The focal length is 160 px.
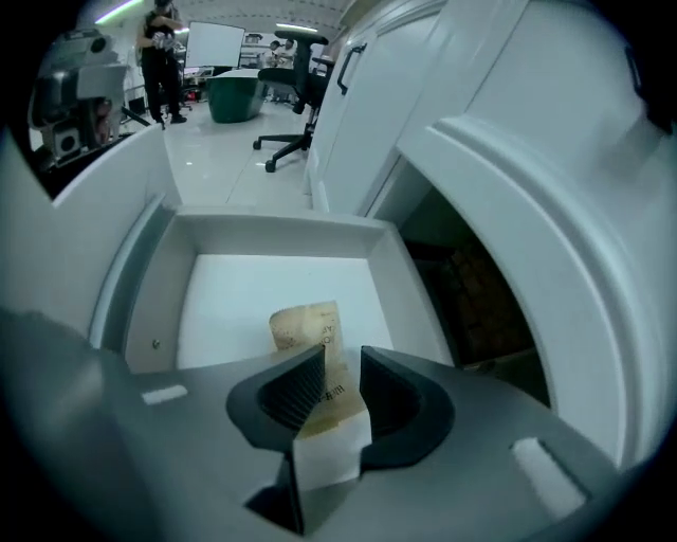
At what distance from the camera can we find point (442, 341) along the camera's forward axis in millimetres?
118

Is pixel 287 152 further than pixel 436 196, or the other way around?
pixel 287 152

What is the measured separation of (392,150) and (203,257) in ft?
0.727

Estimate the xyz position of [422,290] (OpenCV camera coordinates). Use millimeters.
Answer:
(79, 20, 141)

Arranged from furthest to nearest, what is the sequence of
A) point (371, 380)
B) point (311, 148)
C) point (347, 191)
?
point (311, 148) → point (347, 191) → point (371, 380)

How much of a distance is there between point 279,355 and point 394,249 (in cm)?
14.7

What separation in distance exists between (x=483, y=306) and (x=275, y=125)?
1977mm

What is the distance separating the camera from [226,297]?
0.137 m

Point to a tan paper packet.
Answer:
(306, 327)

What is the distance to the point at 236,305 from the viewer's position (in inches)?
5.37

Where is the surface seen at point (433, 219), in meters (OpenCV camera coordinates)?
(0.140, -0.074, 0.214)

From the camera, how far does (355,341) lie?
0.510 feet

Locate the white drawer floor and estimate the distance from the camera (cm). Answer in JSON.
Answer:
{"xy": [253, 290], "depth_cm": 14.9}

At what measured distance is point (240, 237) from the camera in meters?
0.143

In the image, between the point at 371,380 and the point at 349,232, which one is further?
the point at 349,232

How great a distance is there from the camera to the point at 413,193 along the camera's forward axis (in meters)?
0.152

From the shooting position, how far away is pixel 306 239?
0.163 m

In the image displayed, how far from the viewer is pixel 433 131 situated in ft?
0.244

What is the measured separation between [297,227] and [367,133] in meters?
0.146
